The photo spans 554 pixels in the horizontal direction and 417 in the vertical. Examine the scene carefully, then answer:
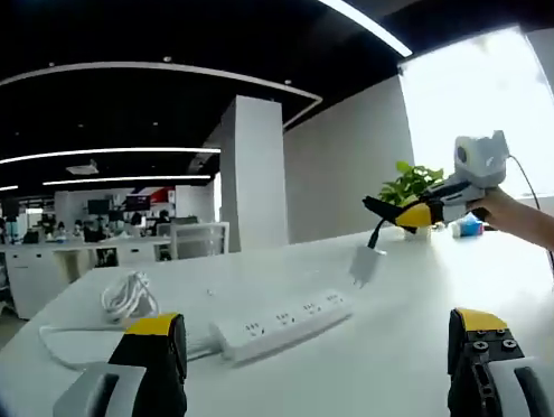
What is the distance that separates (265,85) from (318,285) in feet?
9.60

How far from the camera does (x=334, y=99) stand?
296.3 cm

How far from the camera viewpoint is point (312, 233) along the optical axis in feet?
11.36

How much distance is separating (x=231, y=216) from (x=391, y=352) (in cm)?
296.5

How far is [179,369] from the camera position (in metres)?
0.07

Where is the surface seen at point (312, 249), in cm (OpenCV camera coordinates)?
(15.0, 17.4, 98.6)

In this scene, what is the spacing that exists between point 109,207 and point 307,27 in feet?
17.81

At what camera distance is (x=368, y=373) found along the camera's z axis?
0.562ft

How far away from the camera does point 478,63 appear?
4.431 ft

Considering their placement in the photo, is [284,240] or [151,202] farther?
[151,202]

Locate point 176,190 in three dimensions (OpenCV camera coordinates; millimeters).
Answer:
(-2333, -412, 5108)

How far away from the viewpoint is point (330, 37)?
1.92 meters

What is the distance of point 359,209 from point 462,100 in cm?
175.4

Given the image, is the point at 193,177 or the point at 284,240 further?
the point at 193,177

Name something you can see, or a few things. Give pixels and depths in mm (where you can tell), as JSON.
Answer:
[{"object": "white power strip", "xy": [282, 322], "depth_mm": 270}, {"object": "potted plant", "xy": [413, 188]}, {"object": "white charger", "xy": [366, 265], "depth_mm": 260}, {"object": "white desk", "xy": [391, 371], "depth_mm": 164}]

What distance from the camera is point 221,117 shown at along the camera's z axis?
3.61 meters

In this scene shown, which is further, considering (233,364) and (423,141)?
(423,141)

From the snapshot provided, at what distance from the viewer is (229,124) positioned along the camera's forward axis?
10.049ft
